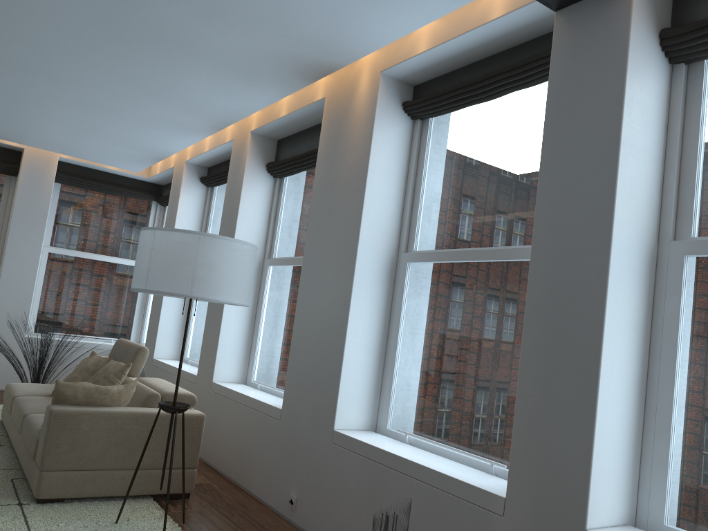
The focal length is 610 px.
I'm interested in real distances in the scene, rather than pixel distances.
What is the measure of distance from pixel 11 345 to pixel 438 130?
6243 millimetres

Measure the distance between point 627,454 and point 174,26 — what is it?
3.39 meters

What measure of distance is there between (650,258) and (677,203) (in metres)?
0.27

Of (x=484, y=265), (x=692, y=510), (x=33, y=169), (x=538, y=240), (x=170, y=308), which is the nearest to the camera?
(x=692, y=510)

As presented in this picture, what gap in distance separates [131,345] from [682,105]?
174 inches

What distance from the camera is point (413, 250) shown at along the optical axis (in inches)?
158

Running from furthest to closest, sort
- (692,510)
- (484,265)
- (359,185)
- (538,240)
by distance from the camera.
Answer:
1. (359,185)
2. (484,265)
3. (538,240)
4. (692,510)

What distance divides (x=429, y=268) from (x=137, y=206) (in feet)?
20.3

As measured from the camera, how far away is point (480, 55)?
3.62 m

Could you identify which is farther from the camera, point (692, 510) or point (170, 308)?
point (170, 308)

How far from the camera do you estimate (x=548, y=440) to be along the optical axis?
2511 millimetres

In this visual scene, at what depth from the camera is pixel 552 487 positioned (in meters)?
2.46

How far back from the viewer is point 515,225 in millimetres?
3344

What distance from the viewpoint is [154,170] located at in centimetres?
833

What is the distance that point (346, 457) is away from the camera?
143 inches

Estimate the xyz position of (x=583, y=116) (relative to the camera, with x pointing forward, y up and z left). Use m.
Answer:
(2.63, 0.64, -0.99)

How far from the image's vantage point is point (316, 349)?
412 centimetres

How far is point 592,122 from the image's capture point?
259 cm

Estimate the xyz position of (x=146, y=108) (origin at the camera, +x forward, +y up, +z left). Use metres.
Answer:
(5.45, 1.39, 1.84)

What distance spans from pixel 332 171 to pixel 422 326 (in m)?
1.31

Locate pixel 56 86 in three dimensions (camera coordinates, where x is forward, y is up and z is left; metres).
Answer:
(5.16, 1.51, 2.50)

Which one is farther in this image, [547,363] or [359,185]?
[359,185]

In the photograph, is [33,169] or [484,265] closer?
[484,265]
